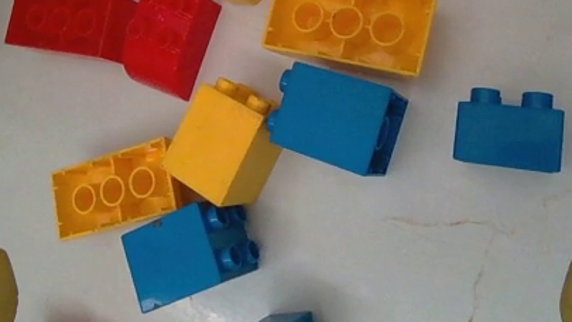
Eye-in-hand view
1. Cropping steadily from the left border, which object starts losing pixels first: the yellow square lego @ [221, 144] or the yellow oblong brick @ [350, 21]?
A: the yellow square lego B: the yellow oblong brick
A
2. The blue lego @ [187, 254] would fall on which page of a book spread, left or right, if the image is printed mirrored?
A: right B: left
A
3. If the yellow oblong brick @ [350, 21] were nudged slightly leftward in the image, would it get farther sideways from the yellow square lego @ [221, 144]?
A: yes B: no
B
4. Would sliding the blue lego @ [187, 254] leftward in the image start closing the horizontal gap to the larger blue brick @ [339, 115]?
A: no B: yes
A
5. If this photo were rotated 180 degrees, which would then sit nearer the bottom edge, the larger blue brick @ [339, 115] or the yellow oblong brick @ [350, 21]?
A: the yellow oblong brick B: the larger blue brick
A
